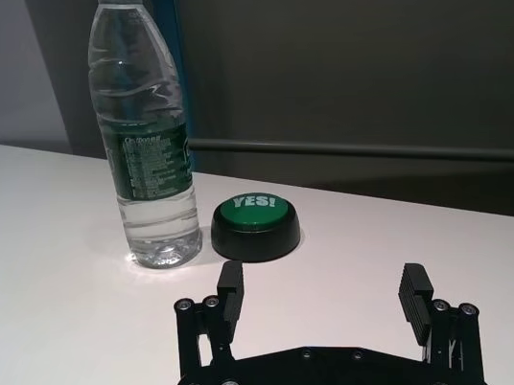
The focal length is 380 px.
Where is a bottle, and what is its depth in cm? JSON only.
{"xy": [136, 97], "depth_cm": 25.5}
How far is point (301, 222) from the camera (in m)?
0.396
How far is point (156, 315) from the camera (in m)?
0.278
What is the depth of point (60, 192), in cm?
46.0
